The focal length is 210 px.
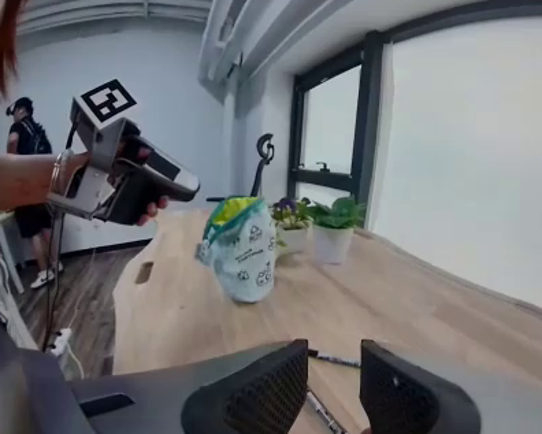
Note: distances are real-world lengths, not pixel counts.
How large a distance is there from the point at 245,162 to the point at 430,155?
204.1 centimetres

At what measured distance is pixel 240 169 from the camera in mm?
2542

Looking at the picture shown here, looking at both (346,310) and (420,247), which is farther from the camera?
(420,247)

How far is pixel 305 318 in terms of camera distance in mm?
308

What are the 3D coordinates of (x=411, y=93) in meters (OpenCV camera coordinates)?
(0.651, -0.652, 0.808)

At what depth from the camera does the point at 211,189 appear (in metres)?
2.762

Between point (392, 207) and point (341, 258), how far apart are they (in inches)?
28.12

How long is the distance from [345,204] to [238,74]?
2.458m

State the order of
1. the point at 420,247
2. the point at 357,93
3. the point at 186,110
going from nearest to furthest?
the point at 420,247 < the point at 357,93 < the point at 186,110

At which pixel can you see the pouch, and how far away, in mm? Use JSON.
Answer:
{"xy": [238, 251], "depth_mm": 316}

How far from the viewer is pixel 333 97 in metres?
1.385

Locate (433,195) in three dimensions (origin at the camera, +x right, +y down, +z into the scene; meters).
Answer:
(0.716, -0.120, 0.743)

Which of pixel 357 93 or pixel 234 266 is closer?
pixel 234 266

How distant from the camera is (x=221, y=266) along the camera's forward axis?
0.328m

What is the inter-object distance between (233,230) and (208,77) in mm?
2906

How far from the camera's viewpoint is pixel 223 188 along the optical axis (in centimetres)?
260.3

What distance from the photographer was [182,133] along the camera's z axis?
2516mm

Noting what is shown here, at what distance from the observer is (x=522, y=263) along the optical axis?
36.9 cm
